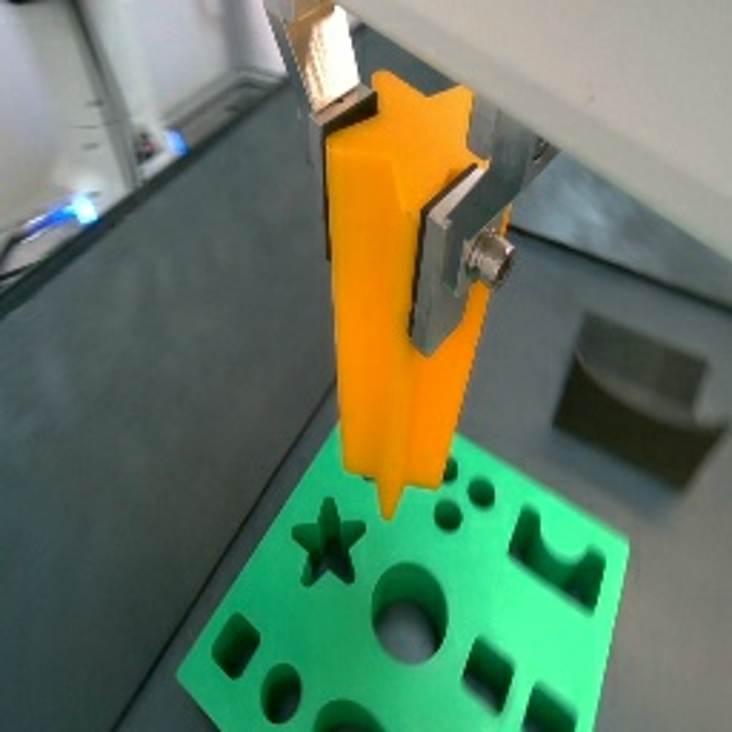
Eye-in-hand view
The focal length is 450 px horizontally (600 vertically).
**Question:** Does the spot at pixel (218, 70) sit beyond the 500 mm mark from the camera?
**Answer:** Yes.

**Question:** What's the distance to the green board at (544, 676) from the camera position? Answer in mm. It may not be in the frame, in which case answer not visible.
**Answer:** Approximately 280 mm.

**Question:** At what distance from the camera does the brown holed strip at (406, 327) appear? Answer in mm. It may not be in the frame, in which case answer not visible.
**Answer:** not visible

